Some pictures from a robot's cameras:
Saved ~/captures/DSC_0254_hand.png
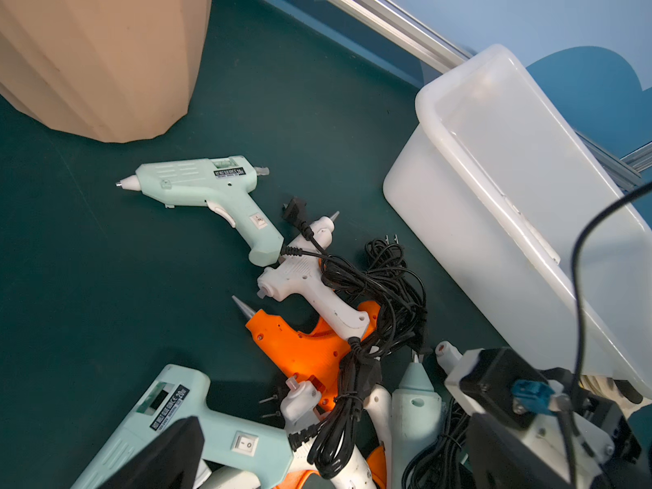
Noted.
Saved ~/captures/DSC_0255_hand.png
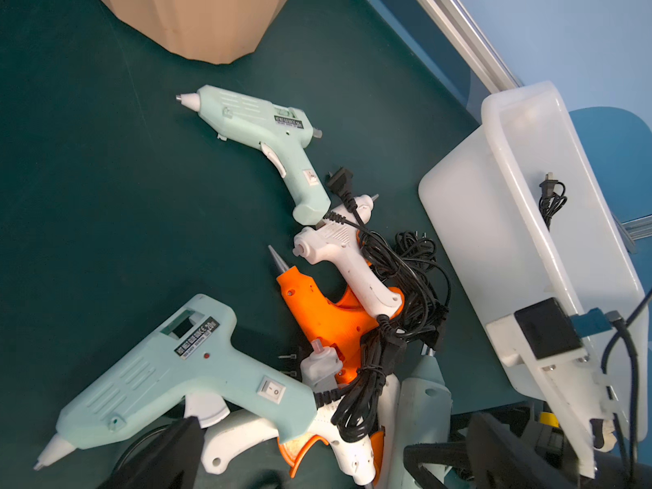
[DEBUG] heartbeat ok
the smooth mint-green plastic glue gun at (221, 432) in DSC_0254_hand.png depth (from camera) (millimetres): 171
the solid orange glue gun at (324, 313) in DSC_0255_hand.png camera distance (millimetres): 219
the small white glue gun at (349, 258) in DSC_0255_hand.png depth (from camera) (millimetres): 234
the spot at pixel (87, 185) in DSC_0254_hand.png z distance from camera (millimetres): 232
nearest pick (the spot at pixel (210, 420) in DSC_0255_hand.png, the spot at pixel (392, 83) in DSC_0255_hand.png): spot at pixel (210, 420) in DSC_0255_hand.png
